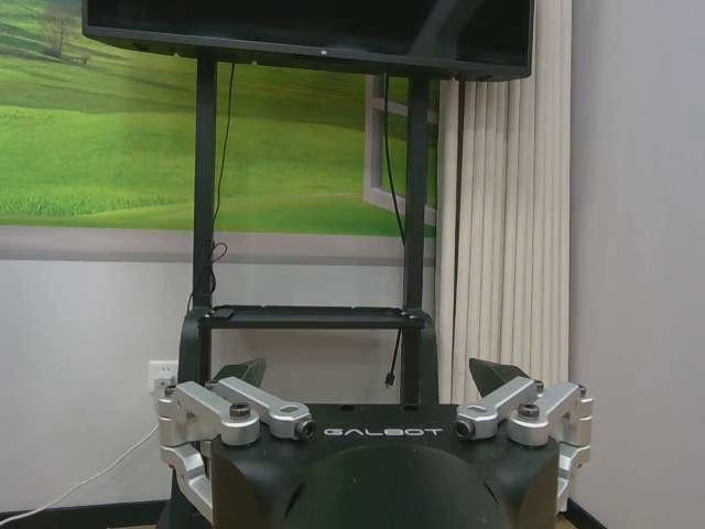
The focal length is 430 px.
Please verify whether the lens is less than 600 mm from the point at x=242, y=317.
No.
Please verify whether the lens is less than 1600 mm from the point at x=294, y=33.
Yes.
Please verify whether the lens is less than 500 mm from the point at x=399, y=140.
No.
Please verify whether the lens is less than 600 mm from the point at x=128, y=457.
No.
Please verify whether the lens is less than 2300 mm from the point at x=589, y=228.
Yes.
Please verify whether the lens is less than 800 mm from the point at x=333, y=268.
No.
